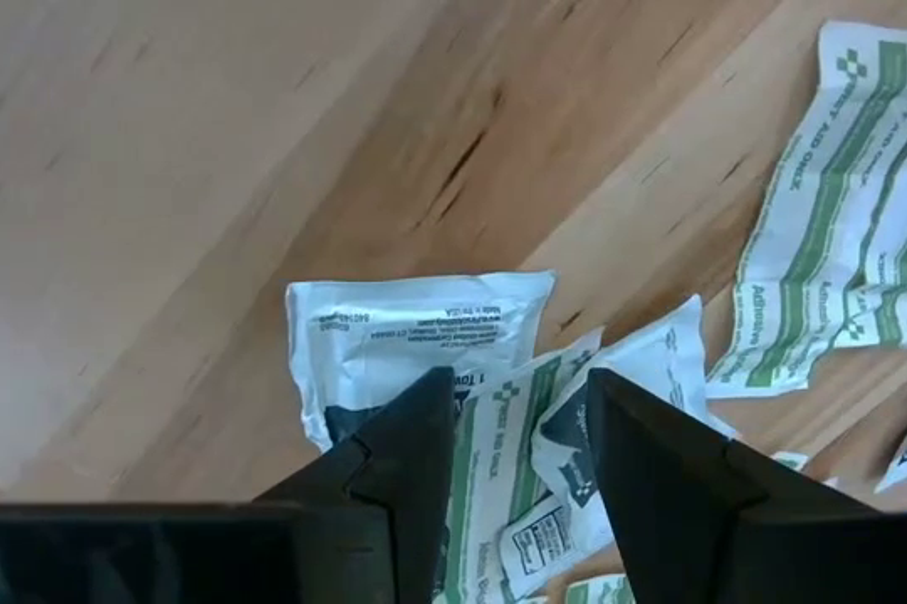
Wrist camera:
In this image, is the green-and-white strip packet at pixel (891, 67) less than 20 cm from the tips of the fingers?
Yes
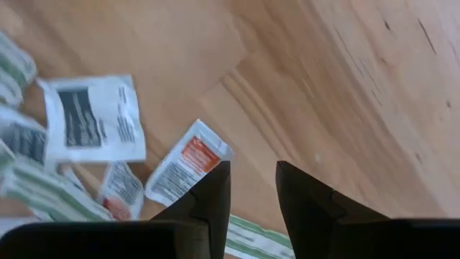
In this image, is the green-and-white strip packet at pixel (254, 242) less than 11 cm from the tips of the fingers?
Yes
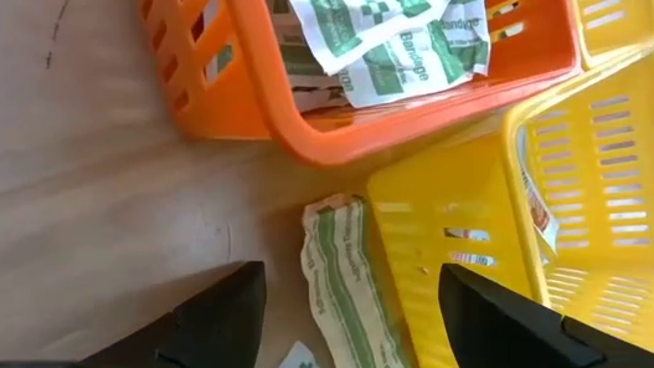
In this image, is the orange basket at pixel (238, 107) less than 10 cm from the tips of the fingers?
Yes
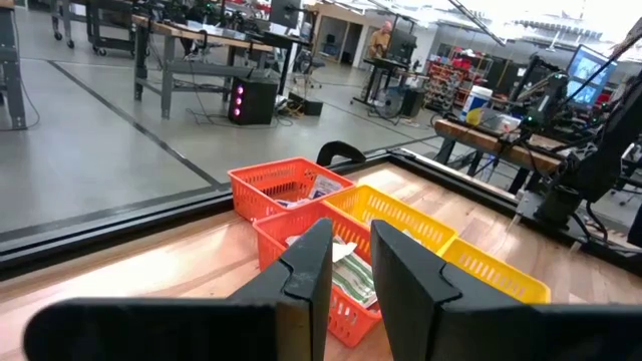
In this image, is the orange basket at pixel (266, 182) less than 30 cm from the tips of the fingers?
No
